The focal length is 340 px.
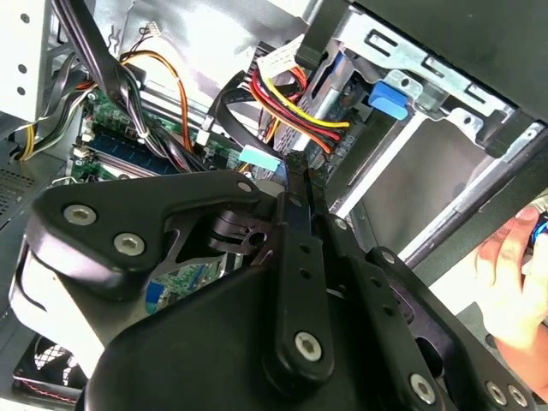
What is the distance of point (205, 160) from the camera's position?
0.318 meters

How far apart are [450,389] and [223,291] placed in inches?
2.46

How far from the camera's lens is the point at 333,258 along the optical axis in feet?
0.351

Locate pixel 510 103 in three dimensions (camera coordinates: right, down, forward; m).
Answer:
(0.096, -0.041, 0.136)

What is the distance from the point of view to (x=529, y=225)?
0.352 m

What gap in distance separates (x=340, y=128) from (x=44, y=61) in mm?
127

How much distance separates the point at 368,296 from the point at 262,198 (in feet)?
0.166

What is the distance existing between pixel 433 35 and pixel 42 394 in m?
0.397

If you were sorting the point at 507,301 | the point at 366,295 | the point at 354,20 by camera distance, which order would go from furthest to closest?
the point at 507,301, the point at 354,20, the point at 366,295

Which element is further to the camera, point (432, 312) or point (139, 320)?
point (432, 312)

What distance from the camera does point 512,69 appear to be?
0.122m

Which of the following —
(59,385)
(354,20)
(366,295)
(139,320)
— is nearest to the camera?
(139,320)

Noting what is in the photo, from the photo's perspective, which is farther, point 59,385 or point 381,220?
point 59,385

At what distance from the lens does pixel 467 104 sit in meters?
0.136

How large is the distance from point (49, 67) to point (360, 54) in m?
0.191

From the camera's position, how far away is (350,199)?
0.593 feet

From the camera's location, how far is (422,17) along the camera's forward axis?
11.3 centimetres

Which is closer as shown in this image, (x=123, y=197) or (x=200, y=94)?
(x=123, y=197)

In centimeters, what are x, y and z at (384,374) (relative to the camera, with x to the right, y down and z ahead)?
(2.2, 3.4, 6.7)

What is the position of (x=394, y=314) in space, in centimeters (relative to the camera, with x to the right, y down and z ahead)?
(3.0, 2.7, 8.3)

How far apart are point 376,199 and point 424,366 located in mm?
213

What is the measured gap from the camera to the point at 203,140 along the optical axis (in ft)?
0.859

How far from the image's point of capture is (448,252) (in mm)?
176
